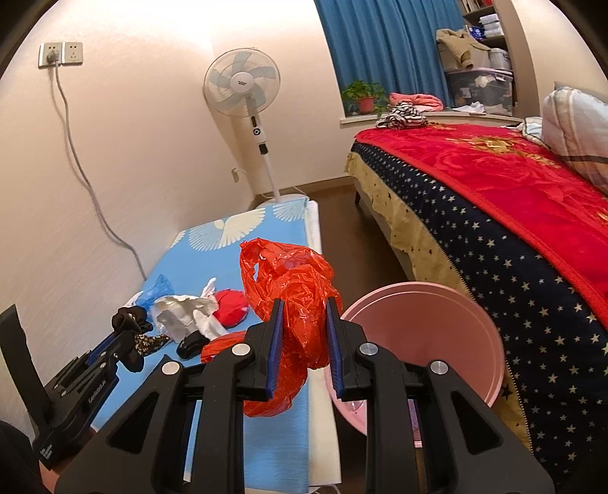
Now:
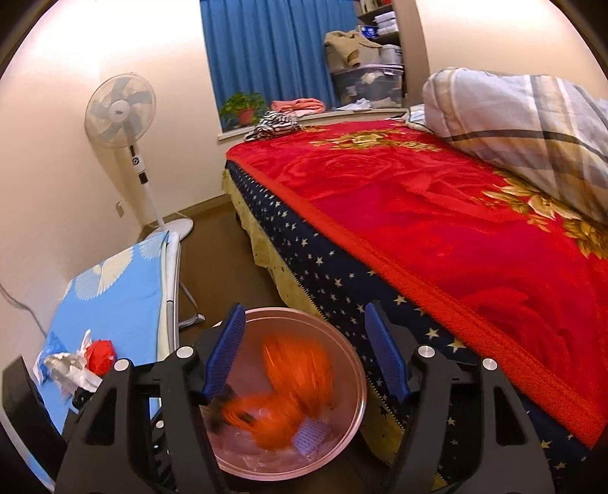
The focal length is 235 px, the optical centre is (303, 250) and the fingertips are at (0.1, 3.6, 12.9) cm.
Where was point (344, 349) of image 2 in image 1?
[487, 330]
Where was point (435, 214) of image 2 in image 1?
[574, 222]
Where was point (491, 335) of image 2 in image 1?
out of view
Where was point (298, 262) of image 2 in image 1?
[462, 244]
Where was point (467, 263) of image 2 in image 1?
[596, 262]
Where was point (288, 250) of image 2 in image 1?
[450, 232]
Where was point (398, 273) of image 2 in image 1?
[559, 260]
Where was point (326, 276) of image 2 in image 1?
[495, 257]
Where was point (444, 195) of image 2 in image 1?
[575, 208]
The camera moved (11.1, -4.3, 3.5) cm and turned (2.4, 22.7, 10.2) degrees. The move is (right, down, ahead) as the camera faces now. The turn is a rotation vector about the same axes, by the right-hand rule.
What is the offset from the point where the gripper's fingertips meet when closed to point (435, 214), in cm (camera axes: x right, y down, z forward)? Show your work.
In image 1: (574, 222)
Lens distortion: too large to triangulate
Depth by eye ≈ 23.1 cm
Right of the camera ≈ 14.8 cm
Down from the camera ≈ -4.0 cm
From the fingertips = (right, down, depth) - fingertips = (14.8, -4.0, 23.1) - (0.1, 3.6, 12.9) = (14.7, -7.6, 10.2) cm
Is that point where the fingertips would close? no
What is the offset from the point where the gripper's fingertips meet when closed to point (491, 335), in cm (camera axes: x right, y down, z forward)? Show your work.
In image 1: out of view, so can't triangulate
Depth by eye ≈ 11.2 cm
Right of the camera ≈ 12.7 cm
Down from the camera ≈ 5.8 cm
From the fingertips = (right, down, depth) - fingertips = (12.7, 5.8, 11.2) - (0.1, 3.6, 12.9) = (12.6, 2.2, -1.7) cm
Is that point where the fingertips would close? no
